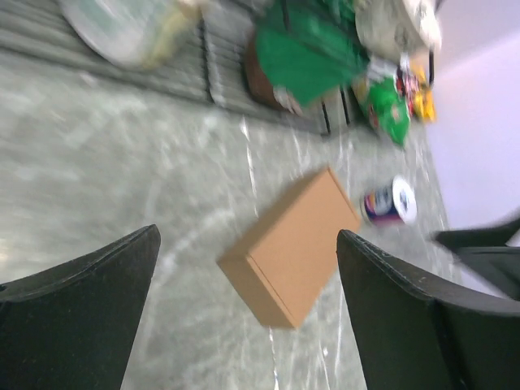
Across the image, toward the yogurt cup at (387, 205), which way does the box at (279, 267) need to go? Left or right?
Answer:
right
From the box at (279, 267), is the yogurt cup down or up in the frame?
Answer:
up
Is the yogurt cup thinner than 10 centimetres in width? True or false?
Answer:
true
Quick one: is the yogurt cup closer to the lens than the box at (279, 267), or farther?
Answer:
farther
